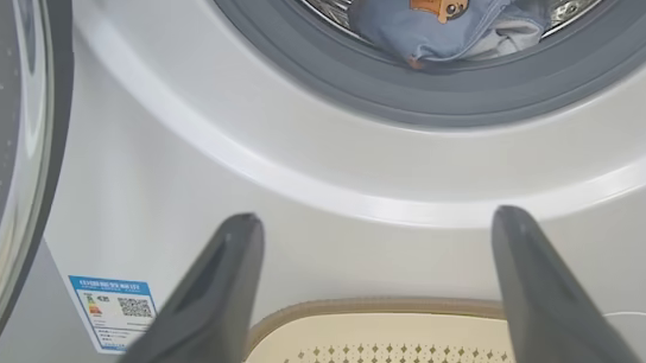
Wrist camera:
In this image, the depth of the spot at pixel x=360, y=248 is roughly 44.1cm.
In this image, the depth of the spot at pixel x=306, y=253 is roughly 45.0cm.
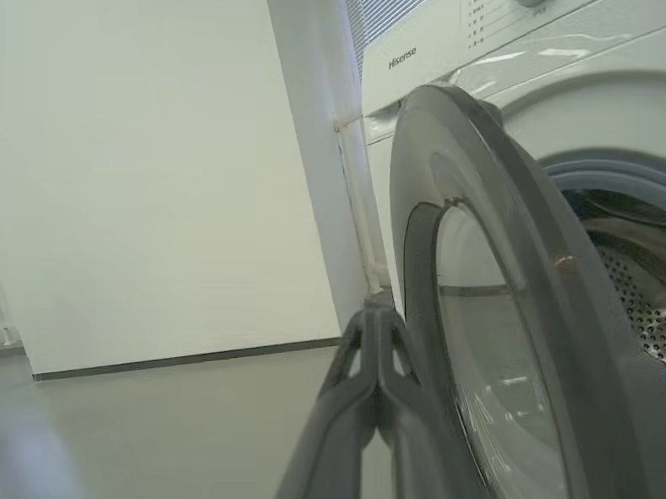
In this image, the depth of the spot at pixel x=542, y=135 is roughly 33.8cm.
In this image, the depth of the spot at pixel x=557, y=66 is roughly 30.5cm.
